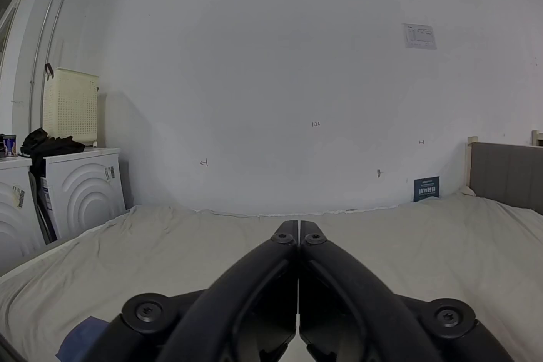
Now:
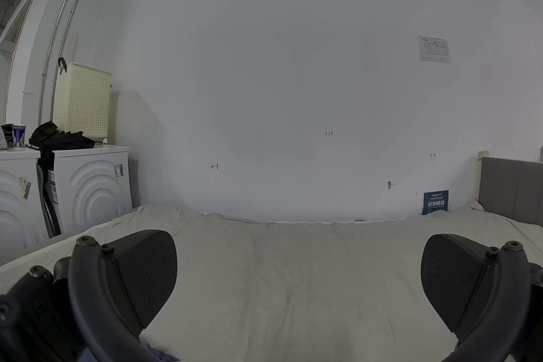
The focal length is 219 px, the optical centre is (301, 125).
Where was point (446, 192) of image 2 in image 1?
[436, 179]
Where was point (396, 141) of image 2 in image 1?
[384, 129]
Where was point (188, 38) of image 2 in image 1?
[172, 36]
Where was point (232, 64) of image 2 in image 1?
[217, 60]
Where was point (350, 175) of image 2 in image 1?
[339, 165]
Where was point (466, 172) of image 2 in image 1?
[456, 159]
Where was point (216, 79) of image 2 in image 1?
[201, 75]
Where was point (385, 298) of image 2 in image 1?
hidden
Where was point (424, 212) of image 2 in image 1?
[415, 199]
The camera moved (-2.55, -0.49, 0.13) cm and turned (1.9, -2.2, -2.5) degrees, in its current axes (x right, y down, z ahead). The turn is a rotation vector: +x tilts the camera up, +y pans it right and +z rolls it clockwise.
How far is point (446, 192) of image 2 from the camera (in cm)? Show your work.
In image 1: (436, 179)
Lens distortion: too large to triangulate
Estimated depth ≈ 108.9 cm
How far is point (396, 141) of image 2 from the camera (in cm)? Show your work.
In image 1: (384, 129)
Lens distortion: too large to triangulate
Estimated depth ≈ 113.1 cm
